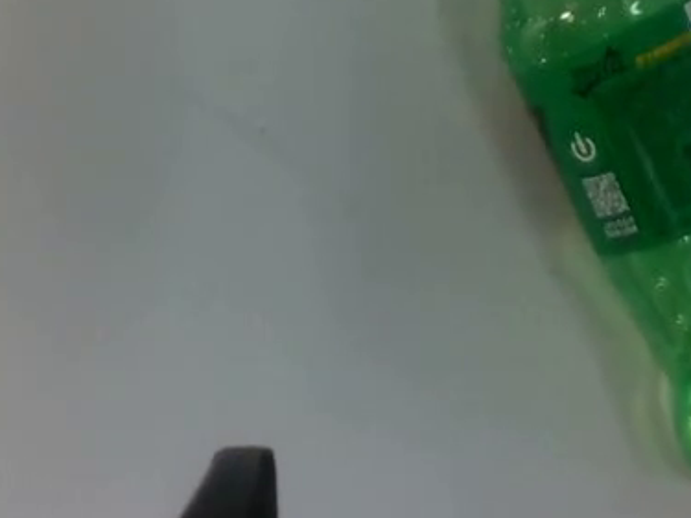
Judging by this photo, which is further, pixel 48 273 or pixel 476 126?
pixel 476 126

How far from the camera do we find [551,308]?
0.357m

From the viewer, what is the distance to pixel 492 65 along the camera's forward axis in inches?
13.85

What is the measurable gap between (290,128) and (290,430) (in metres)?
0.088

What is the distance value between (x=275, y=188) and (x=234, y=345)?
0.153 ft

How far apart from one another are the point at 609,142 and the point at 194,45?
12.0 centimetres

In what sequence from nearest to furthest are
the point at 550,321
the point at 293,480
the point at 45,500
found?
the point at 45,500 < the point at 293,480 < the point at 550,321

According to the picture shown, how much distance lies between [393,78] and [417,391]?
0.095 meters

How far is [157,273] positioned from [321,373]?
56 millimetres

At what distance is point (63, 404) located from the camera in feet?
1.002

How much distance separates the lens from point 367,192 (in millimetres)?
337

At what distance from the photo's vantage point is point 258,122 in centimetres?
32.5

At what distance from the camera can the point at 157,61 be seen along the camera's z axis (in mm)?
316

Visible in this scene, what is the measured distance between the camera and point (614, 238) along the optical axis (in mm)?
325

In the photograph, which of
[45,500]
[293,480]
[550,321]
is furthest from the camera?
[550,321]

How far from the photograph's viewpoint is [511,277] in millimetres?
352

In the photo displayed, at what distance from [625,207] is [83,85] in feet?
0.506

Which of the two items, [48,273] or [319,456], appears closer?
[48,273]

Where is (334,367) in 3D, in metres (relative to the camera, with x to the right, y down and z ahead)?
(-0.003, 0.032, 0.332)

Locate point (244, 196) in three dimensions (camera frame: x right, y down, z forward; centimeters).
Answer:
(-2.9, -1.8, 32.3)

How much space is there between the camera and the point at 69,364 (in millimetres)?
306

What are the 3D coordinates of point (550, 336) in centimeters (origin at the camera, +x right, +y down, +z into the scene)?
(6.4, 2.4, 35.6)
